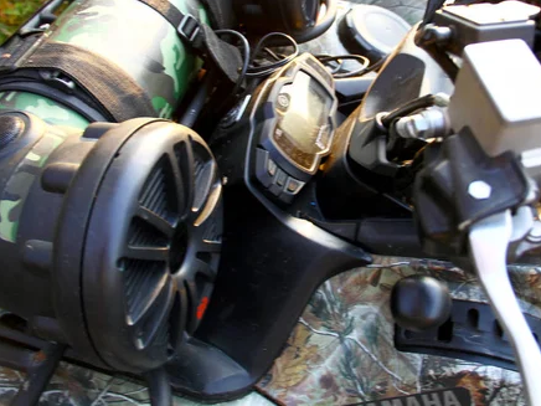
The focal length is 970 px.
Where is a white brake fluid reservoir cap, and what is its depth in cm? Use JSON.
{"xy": [505, 97], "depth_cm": 66.4}
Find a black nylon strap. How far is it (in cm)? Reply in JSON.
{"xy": [178, 21], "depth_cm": 102.6}
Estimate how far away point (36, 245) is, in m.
0.79
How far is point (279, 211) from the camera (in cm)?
90.4
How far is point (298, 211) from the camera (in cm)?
92.1
